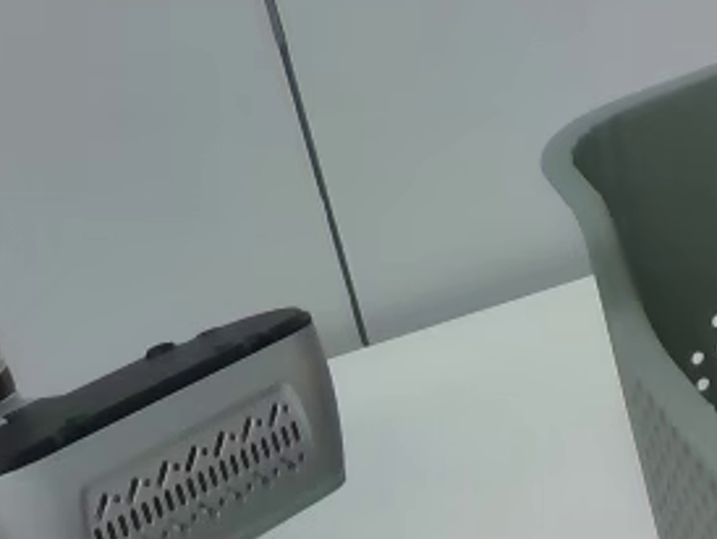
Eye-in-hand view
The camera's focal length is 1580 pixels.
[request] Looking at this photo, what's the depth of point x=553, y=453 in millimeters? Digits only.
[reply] 691
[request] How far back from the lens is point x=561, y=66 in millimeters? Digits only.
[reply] 806
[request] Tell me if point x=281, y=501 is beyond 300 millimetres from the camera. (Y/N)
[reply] Y
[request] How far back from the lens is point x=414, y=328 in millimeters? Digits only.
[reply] 853
